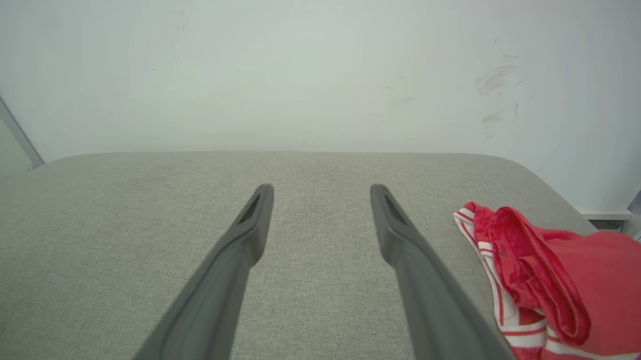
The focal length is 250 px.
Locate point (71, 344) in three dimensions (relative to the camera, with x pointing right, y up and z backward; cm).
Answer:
(-23.2, -15.7, -21.1)

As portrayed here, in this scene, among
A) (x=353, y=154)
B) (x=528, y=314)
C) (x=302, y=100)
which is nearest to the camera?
(x=528, y=314)

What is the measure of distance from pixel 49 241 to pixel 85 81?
592 millimetres

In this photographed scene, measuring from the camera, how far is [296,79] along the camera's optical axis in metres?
0.605

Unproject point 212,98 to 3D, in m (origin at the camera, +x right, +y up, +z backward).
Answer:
(-0.288, 0.212, -0.654)

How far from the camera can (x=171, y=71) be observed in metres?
0.628

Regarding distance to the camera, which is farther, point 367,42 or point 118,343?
point 367,42

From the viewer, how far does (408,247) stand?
3.03 inches

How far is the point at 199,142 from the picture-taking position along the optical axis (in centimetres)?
72.8

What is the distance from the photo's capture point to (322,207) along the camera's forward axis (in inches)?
13.65

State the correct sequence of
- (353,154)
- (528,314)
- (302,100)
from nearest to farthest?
(528,314), (353,154), (302,100)

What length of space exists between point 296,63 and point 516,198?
51.7 centimetres

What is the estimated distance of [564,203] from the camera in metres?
0.357

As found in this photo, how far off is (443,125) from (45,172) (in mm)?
945

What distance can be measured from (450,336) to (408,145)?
653mm

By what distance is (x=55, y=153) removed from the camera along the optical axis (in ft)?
2.699

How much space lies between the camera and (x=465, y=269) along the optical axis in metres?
0.258

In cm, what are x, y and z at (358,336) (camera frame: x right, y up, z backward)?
(3.4, -13.9, -21.0)

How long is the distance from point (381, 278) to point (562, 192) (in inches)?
30.20

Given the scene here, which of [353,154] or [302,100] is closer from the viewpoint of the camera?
[353,154]

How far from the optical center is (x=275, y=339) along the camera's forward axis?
0.211m

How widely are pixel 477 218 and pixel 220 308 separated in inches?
12.06

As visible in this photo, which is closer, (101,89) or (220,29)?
(220,29)
